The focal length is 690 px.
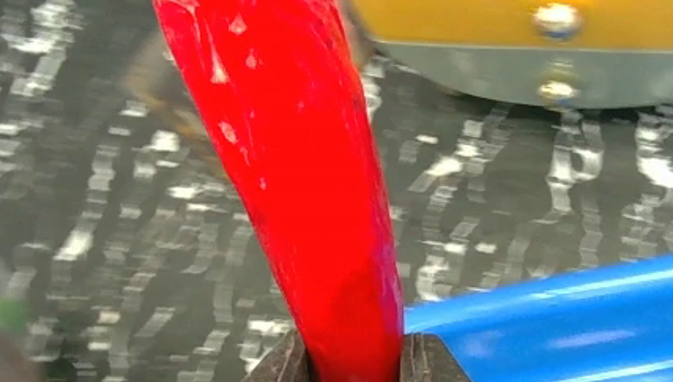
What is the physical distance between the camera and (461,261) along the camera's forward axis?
0.45 m

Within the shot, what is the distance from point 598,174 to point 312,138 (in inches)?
14.80

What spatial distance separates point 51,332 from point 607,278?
0.42 metres

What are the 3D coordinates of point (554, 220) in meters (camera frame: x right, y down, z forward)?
(0.142, 0.019, 0.438)

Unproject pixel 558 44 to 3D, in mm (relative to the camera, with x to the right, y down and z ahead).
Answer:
(120, -78, 369)

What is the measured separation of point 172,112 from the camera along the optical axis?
1.807 feet

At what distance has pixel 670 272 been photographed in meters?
0.29

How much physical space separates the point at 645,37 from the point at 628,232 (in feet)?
0.43

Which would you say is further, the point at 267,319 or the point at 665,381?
the point at 267,319

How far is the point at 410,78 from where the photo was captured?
0.51m

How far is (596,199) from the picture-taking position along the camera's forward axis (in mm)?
433

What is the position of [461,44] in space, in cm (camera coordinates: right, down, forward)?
(7.1, -8.2, 39.3)

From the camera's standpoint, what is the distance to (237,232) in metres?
0.51

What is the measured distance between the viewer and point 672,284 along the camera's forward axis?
29.0 cm

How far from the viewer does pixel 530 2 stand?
0.34 meters

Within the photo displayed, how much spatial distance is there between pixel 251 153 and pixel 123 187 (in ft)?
1.56

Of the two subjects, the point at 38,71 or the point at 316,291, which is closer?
the point at 316,291

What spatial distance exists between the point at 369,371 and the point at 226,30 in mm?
65

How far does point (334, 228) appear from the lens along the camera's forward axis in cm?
11.1

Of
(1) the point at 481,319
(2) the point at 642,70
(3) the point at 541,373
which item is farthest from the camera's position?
(3) the point at 541,373

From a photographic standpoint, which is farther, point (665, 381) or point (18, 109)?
point (18, 109)

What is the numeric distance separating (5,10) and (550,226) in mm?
524

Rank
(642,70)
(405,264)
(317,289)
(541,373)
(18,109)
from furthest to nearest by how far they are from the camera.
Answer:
(18,109) > (405,264) > (541,373) > (642,70) > (317,289)
